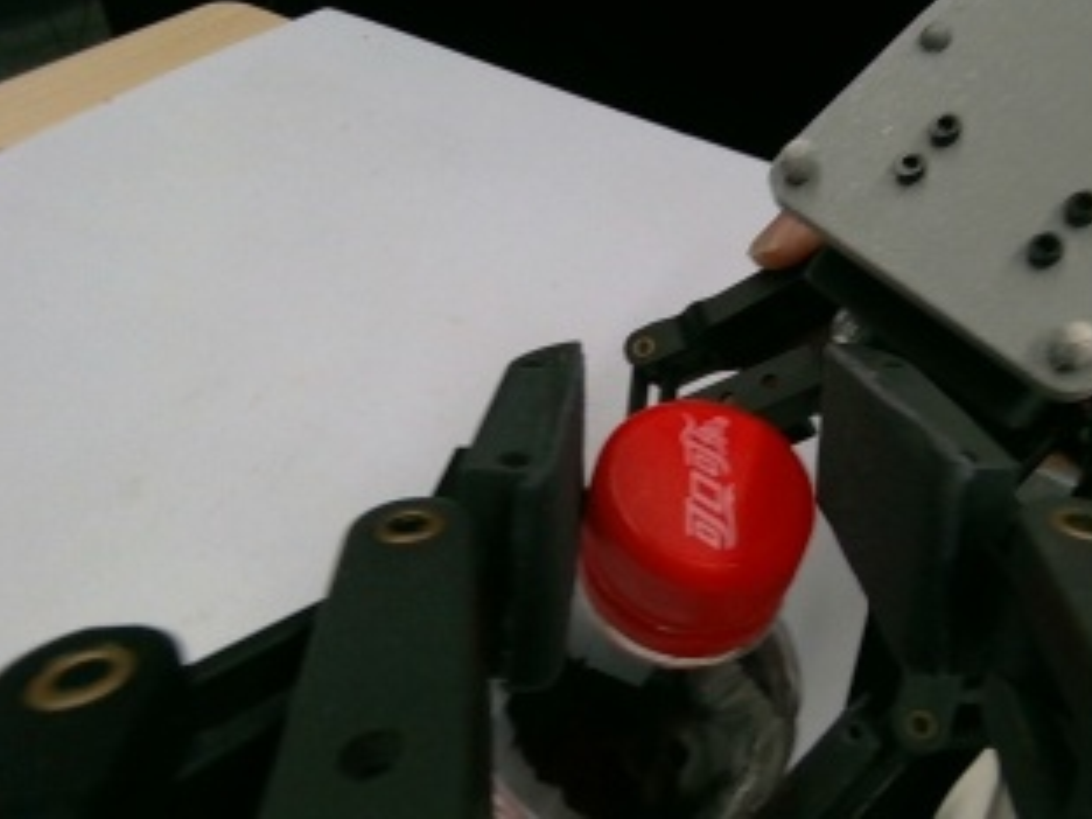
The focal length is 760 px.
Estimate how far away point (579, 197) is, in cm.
45.4
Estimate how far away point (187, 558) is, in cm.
27.2
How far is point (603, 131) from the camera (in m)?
0.508
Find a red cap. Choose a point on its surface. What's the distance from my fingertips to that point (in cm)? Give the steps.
Where the fingertips would meet: at (719, 449), depth ~ 11.4 cm
Red cap: at (698, 523), depth ~ 9.4 cm
Forward = object depth - fingertip depth = 9.4 - 11.4 = -2.0 cm
Right of the fingertips ~ -0.4 cm
Down from the fingertips ~ 0.8 cm
Straight-line distance = sqrt(forward**2 + right**2 + down**2) = sqrt((-2.0)**2 + (-0.4)**2 + 0.8**2) = 2.2 cm
